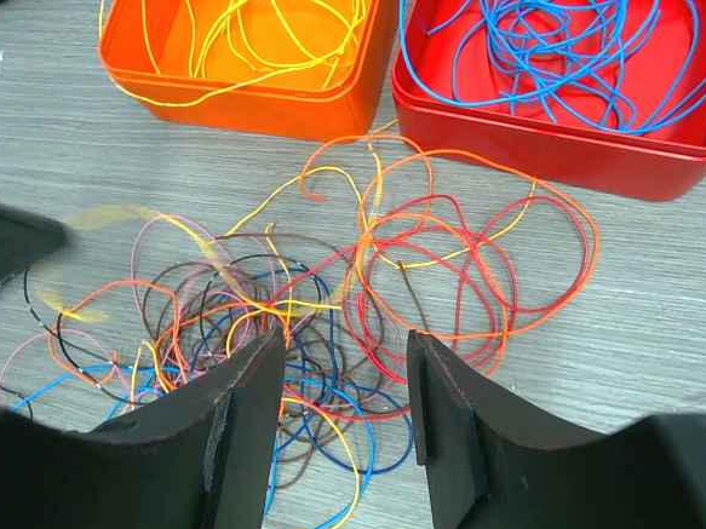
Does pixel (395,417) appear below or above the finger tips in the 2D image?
below
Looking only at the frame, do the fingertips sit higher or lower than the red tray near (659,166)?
lower
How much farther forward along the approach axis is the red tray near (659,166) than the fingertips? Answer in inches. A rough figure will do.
about 5 inches
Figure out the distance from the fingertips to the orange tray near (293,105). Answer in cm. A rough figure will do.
about 20 centimeters
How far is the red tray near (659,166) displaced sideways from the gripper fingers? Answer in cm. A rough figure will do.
16 centimeters right
